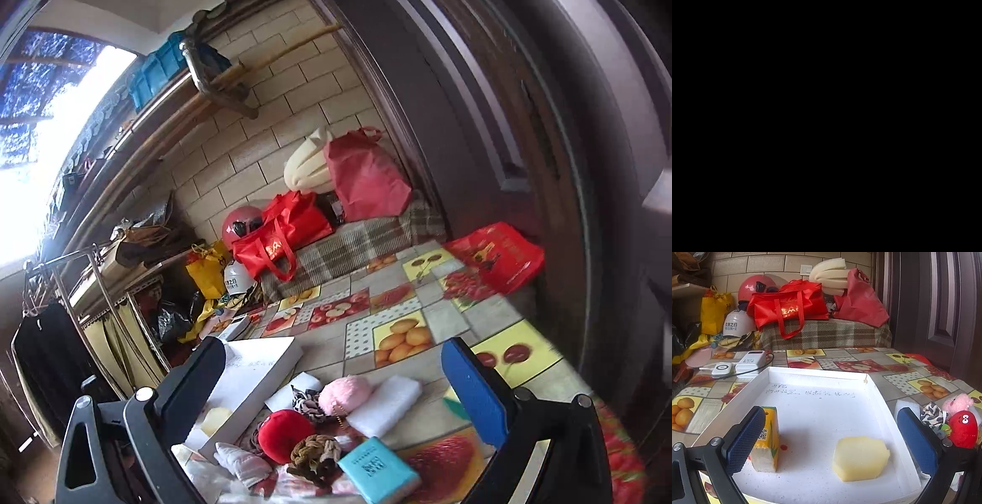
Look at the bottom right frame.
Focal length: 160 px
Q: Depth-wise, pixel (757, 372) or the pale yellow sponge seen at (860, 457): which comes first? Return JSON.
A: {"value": "pale yellow sponge seen at (860, 457)"}
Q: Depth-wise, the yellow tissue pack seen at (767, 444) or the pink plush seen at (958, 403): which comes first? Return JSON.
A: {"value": "yellow tissue pack"}
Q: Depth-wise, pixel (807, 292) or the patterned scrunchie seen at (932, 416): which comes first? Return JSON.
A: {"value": "patterned scrunchie seen at (932, 416)"}
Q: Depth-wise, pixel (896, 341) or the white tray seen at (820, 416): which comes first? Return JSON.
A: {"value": "white tray seen at (820, 416)"}
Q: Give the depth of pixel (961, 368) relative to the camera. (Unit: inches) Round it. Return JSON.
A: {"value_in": 24}
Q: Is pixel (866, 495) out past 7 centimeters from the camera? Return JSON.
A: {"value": true}
